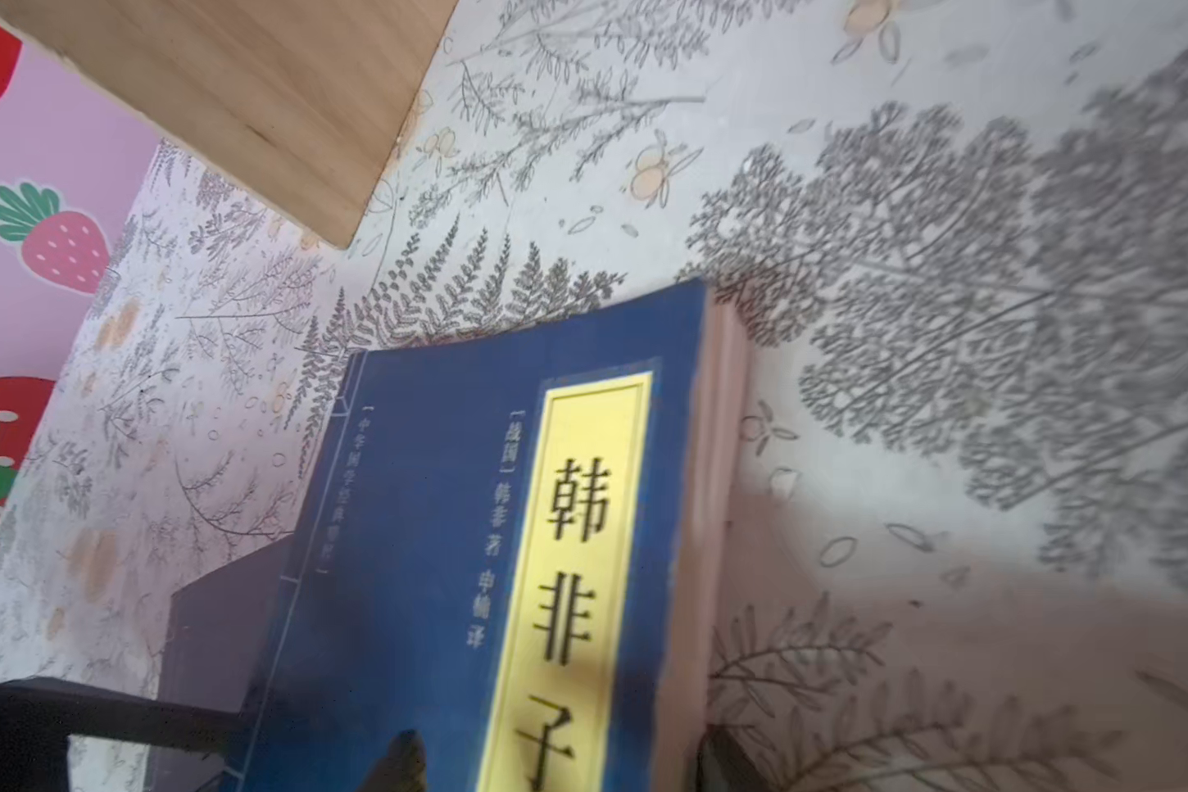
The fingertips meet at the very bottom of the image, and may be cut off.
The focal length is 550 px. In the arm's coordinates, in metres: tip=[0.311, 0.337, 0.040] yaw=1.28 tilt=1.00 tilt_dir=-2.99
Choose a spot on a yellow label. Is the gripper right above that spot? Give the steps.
Yellow label: pixel (541, 774)
Going straight down, the gripper lands at: (562, 764)
Offset right in the image ≈ -0.005 m
Offset up in the image ≈ -0.001 m
Image right, in the arm's axes = (cos(yaw), sin(yaw)) = (cos(1.28), sin(1.28)) = (0.287, 0.958)
Image up, in the arm's axes = (-sin(yaw), cos(yaw)) = (-0.958, 0.287)
Move = offset right × image right + offset up × image up = -0.005 × (0.287, 0.958) + (-0.001) × (-0.958, 0.287) = (0.000, -0.005) m
Goal = tip + move = (0.311, 0.337) + (0.000, -0.005) = (0.311, 0.332) m
Distance to move = √(0.000² + (-0.005)²) = 0.005 m
Lined up (within 0.02 m)? 0.005 < 0.02, so yes
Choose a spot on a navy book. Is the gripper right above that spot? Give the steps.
Navy book: pixel (502, 572)
Going straight down, the gripper lands at: (562, 764)
Offset right in the image ≈ -0.015 m
Offset up in the image ≈ 0.033 m
Image right, in the arm's axes = (cos(yaw), sin(yaw)) = (cos(1.28), sin(1.28)) = (0.287, 0.958)
Image up, in the arm's axes = (-sin(yaw), cos(yaw)) = (-0.958, 0.287)
Move = offset right × image right + offset up × image up = -0.015 × (0.287, 0.958) + 0.033 × (-0.958, 0.287) = (-0.036, -0.005) m
Goal = tip + move = (0.311, 0.337) + (-0.036, -0.005) = (0.275, 0.332) m
Distance to move = √((-0.036)² + (-0.005)²) = 0.036 m
Lined up (within 0.02 m)? 0.036 ≥ 0.02, so no
